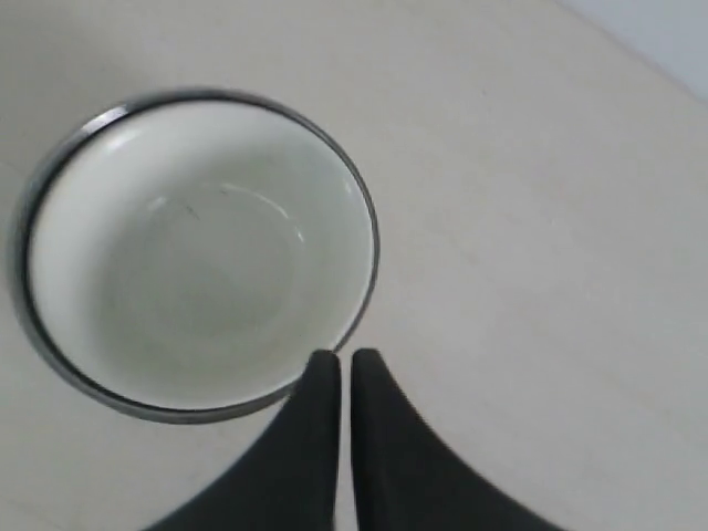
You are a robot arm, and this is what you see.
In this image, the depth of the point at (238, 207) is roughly 26 centimeters.
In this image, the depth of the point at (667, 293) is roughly 34 centimeters.
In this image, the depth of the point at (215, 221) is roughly 26 centimeters.
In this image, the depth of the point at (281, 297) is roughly 26 centimeters.
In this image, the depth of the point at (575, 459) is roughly 29 centimeters.
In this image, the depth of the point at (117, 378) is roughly 19 centimeters.
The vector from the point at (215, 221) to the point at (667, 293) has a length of 28 centimeters.
